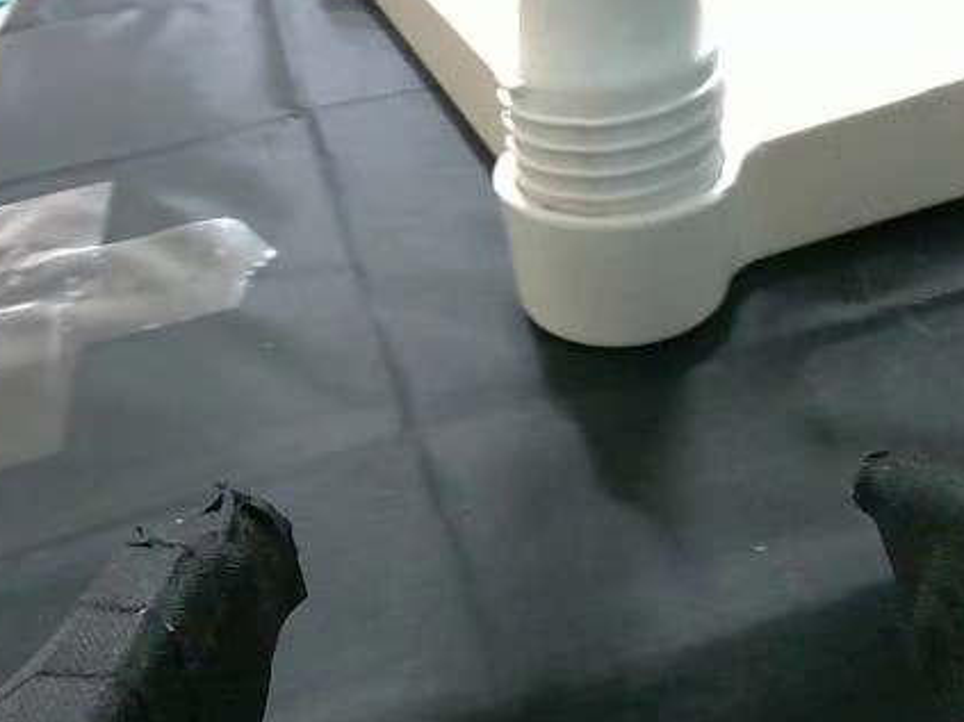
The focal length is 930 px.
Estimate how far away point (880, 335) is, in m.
0.203
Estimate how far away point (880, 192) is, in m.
0.221
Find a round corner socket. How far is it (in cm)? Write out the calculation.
Position in the image: (632, 279)
Endpoints: (510, 248), (736, 257)
Size in the image = √((736 - 510)² + (257 - 248)²) = 226 px
Actual size ≈ 5.1 cm
Depth = focal length · actual size / size in the image = 930 · 5.1 / 226 = 21.0 cm
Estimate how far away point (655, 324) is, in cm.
20.4
